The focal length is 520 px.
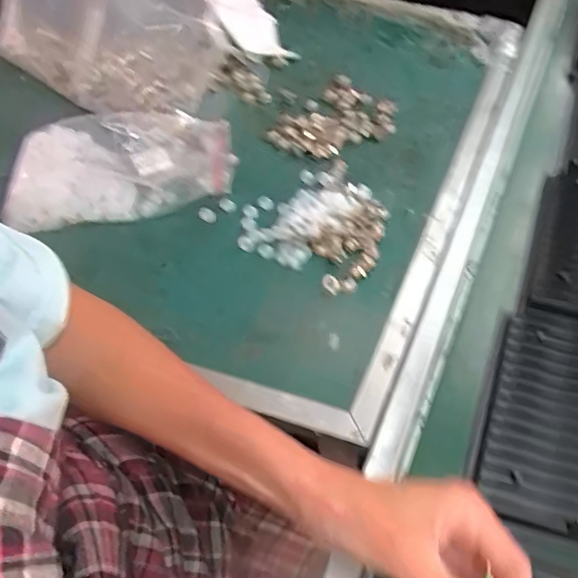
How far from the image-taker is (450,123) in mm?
581

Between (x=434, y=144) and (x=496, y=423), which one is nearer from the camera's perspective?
(x=496, y=423)

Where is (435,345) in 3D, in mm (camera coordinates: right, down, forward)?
(120, 46, 410)

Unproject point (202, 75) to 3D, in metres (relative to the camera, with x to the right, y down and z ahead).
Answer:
(-0.083, -0.218, 0.634)

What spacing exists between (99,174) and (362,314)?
0.275 meters

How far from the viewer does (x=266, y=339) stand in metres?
0.416

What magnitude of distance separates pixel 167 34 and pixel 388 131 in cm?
25.0

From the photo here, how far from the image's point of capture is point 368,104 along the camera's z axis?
0.603 meters

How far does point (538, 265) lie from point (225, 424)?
1.010ft

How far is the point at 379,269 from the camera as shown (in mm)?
453

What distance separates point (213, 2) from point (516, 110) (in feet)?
1.119

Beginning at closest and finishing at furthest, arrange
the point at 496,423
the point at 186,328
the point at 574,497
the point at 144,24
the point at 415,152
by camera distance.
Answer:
the point at 574,497 → the point at 496,423 → the point at 186,328 → the point at 415,152 → the point at 144,24

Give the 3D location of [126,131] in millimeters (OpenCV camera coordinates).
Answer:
(-144, -140, 562)

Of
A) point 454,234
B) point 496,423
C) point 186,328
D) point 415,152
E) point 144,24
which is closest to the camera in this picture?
point 496,423

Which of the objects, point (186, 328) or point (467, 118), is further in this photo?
point (467, 118)

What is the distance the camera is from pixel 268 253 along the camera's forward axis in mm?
479

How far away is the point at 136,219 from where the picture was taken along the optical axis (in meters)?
0.523

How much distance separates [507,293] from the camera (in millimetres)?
430

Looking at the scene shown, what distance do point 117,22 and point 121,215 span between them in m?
0.245

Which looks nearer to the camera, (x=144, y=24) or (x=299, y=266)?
(x=299, y=266)

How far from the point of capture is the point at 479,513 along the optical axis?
0.228 m

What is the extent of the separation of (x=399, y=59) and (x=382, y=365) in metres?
0.435

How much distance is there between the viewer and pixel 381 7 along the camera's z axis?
737 mm
